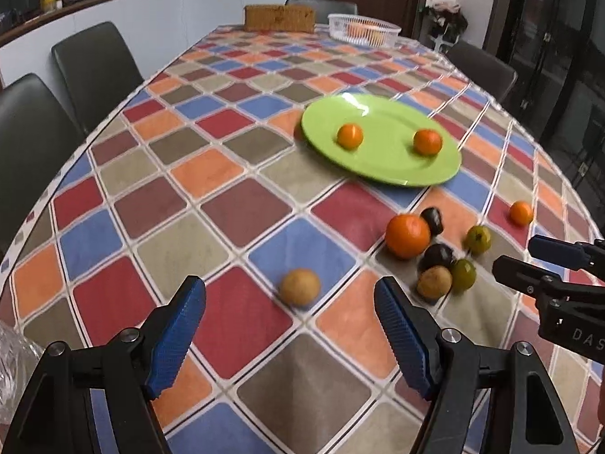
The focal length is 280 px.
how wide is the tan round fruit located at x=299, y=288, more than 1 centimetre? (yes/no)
Yes.

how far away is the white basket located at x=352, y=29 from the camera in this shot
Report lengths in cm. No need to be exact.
76 centimetres.

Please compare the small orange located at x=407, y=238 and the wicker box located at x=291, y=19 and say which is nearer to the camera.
The small orange.

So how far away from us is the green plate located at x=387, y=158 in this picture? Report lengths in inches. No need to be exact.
13 inches.

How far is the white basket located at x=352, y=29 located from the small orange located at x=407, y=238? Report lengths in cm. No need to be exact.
82 centimetres.

